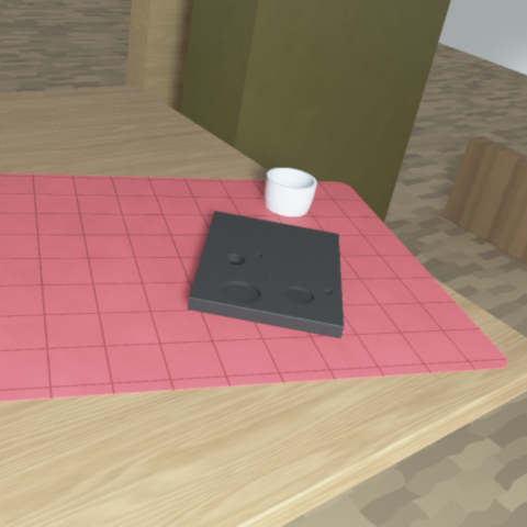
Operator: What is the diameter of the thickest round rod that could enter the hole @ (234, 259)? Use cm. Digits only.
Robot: 2.4
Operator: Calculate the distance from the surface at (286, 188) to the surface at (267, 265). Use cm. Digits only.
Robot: 16.0
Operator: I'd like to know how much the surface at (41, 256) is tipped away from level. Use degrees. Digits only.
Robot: 0
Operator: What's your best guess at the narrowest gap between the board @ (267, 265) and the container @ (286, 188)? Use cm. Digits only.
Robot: 4.9
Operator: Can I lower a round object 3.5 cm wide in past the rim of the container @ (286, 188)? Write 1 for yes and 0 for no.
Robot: 1
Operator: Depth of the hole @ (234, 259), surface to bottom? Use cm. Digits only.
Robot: 1.0
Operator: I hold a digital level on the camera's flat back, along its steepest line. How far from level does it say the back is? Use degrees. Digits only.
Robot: 60
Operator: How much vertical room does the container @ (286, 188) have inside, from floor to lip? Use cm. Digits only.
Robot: 3.4
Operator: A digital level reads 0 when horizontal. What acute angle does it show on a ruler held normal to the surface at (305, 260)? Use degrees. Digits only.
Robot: 90
